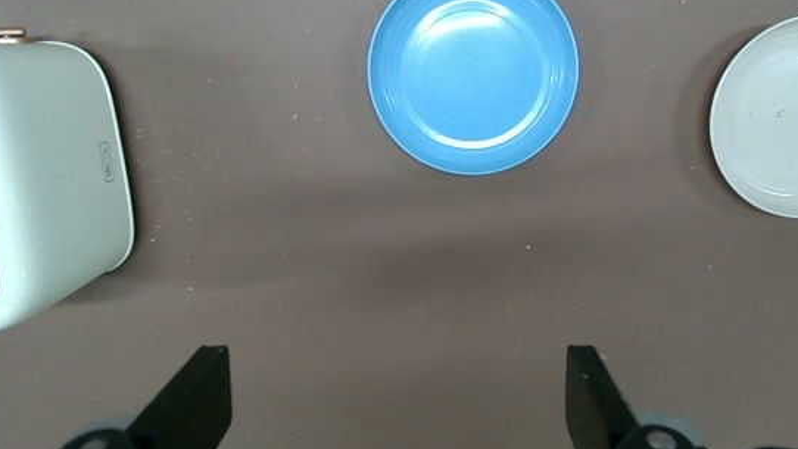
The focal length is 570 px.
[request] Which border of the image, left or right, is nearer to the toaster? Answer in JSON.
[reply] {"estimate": "left"}
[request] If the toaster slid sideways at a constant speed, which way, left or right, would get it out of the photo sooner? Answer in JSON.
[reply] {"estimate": "left"}
